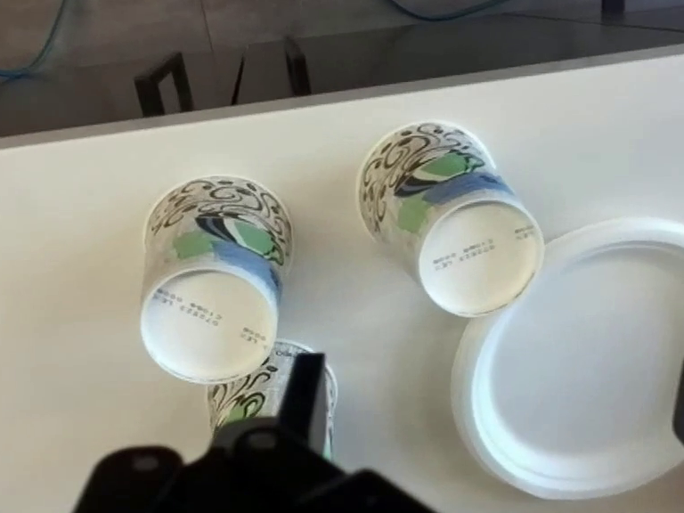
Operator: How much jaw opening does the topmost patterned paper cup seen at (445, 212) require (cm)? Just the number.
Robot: 6.2
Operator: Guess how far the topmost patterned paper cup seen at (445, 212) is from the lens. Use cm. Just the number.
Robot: 28.9
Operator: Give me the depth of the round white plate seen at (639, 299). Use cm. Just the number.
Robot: 45.6
